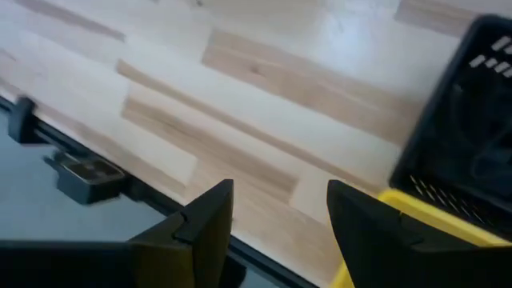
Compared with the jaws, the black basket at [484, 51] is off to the right.
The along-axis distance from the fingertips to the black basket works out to seven centimetres.
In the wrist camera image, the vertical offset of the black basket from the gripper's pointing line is five centimetres up.
